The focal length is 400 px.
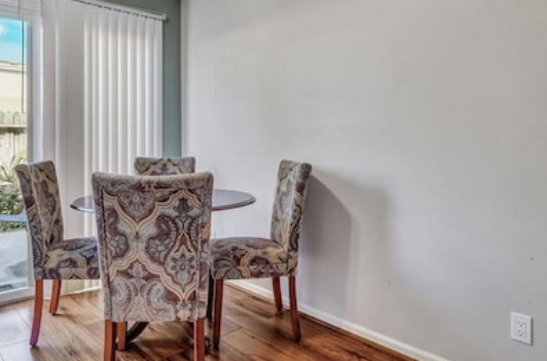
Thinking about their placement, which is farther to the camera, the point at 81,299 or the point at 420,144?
the point at 81,299

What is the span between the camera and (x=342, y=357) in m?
2.22

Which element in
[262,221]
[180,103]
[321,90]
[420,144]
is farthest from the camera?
[180,103]

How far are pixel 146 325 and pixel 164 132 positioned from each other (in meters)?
1.71

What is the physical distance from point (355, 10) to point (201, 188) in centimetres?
145

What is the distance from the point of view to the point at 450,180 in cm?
205

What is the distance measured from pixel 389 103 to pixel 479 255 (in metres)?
0.85

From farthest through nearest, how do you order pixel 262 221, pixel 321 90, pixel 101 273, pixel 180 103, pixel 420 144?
pixel 180 103 → pixel 262 221 → pixel 321 90 → pixel 420 144 → pixel 101 273

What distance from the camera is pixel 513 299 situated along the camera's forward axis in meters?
1.92

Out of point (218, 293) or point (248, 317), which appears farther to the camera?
point (248, 317)

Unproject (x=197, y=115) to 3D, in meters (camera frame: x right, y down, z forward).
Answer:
(-0.69, -0.58, 3.41)

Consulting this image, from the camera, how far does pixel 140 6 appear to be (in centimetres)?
315

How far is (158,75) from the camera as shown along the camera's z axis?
3310 mm

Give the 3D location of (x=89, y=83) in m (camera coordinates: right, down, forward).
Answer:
(-1.42, -0.75, 2.83)

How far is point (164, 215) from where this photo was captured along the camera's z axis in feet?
5.27

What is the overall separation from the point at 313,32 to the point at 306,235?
132 cm

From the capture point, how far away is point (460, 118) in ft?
6.51

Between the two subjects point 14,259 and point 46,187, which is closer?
point 46,187

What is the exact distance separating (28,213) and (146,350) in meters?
0.98

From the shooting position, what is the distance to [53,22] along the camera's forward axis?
2595mm

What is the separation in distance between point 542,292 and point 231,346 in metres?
1.47

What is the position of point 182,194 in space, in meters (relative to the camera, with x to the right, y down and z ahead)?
(-0.38, 0.05, 1.60)

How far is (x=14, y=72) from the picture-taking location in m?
2.52
